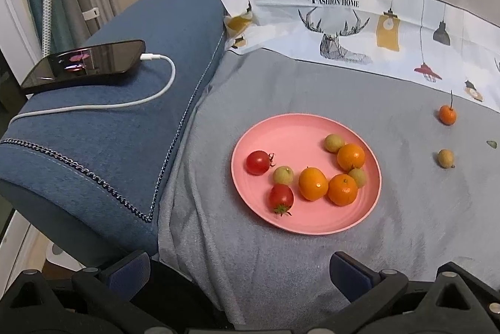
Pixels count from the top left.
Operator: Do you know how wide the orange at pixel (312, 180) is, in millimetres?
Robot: 36 mm
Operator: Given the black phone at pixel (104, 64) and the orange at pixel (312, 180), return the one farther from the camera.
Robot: The orange
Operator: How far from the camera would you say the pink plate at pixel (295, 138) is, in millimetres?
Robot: 396 mm
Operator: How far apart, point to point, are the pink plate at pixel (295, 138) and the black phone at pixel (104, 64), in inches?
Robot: 10.9 in
